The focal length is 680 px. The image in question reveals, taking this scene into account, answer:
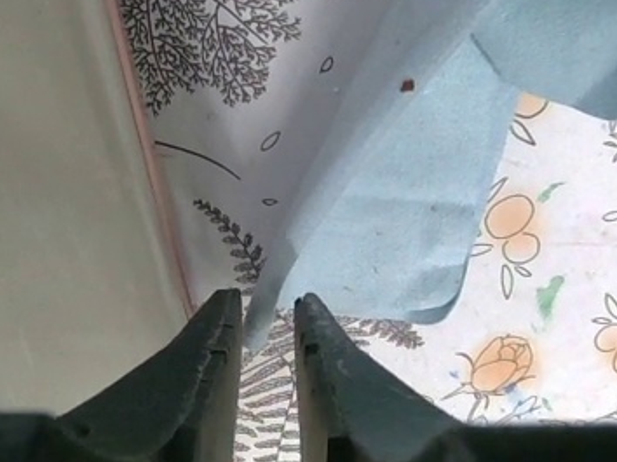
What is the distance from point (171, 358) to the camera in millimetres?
101

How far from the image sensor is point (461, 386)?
19.1 centimetres

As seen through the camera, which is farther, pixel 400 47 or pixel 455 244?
pixel 455 244

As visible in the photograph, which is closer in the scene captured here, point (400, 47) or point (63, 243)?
point (400, 47)

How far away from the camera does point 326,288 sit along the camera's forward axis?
6.72 inches

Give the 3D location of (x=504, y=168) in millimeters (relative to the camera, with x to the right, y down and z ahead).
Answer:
(48, -15, 168)

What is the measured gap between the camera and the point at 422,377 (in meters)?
0.19

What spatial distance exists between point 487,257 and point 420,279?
19 millimetres

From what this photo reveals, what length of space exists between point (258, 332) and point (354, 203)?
0.125ft

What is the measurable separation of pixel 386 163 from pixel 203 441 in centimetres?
9.7

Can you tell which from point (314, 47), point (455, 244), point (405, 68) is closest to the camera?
point (405, 68)

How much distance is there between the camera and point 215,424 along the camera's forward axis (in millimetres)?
87

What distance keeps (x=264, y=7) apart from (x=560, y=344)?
121 mm

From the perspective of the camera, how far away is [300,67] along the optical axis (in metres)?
0.15

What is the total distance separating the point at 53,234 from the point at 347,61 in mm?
79

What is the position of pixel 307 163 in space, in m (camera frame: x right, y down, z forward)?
(0.000, -0.016, 0.160)

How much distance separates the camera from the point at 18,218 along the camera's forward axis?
0.15 metres

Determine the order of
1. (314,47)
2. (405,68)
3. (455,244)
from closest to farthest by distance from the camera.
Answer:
(405,68), (314,47), (455,244)

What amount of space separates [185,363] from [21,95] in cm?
8.0

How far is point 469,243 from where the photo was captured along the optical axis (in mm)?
173

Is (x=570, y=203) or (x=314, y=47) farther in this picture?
(x=570, y=203)

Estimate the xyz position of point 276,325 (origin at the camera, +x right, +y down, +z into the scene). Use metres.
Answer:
(-0.008, 0.024, 0.175)

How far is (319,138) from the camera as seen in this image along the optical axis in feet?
0.52
